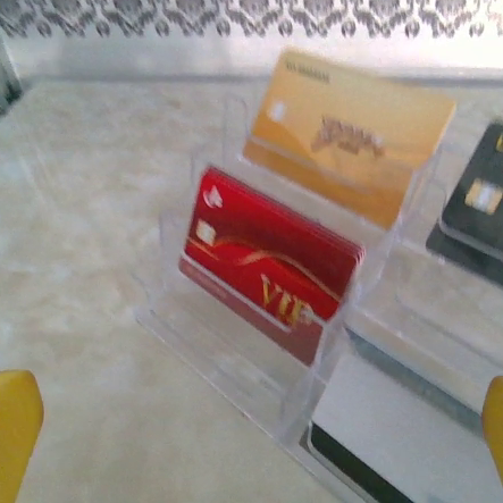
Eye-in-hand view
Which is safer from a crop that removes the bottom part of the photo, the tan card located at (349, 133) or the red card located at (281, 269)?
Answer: the tan card
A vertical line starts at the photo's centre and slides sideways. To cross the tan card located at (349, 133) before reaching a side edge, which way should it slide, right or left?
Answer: right
